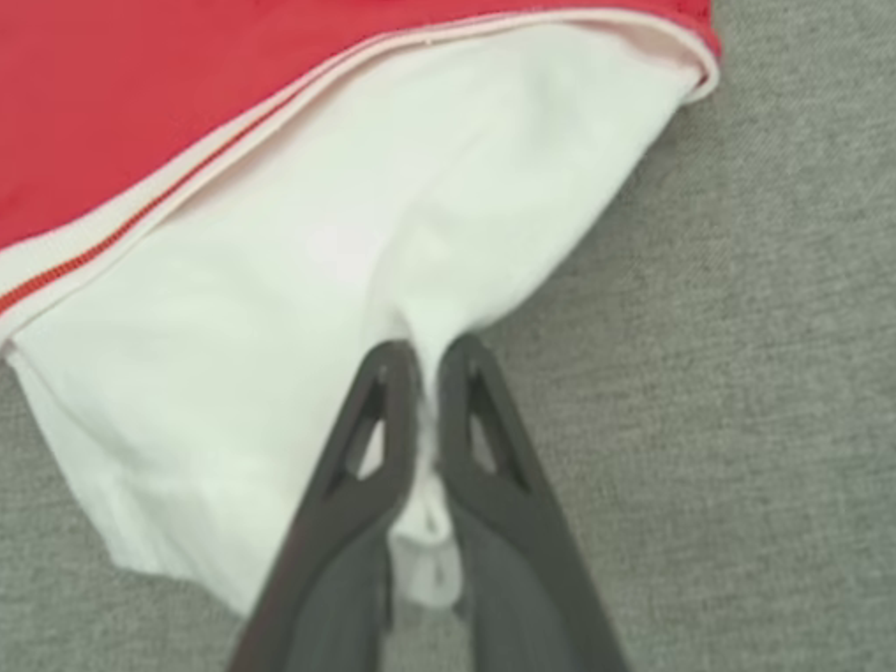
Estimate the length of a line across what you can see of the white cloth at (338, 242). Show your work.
True size: about 11.8 cm
Opposite edges: (92, 517), (533, 26)
Apparent size = sqrt((533 - 92)^2 + (517 - 26)^2) = 660 px
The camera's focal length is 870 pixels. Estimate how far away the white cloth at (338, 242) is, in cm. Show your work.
Depth = focal length * true size / apparent size = 870 * 11.8 / 660 = 15.6 cm
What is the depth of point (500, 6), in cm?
16.9
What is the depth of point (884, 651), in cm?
13.7
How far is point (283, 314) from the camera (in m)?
0.146
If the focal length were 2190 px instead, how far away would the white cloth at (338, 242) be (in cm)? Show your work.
Depth = focal length * true size / apparent size = 2190 * 11.8 / 660 = 39.2 cm
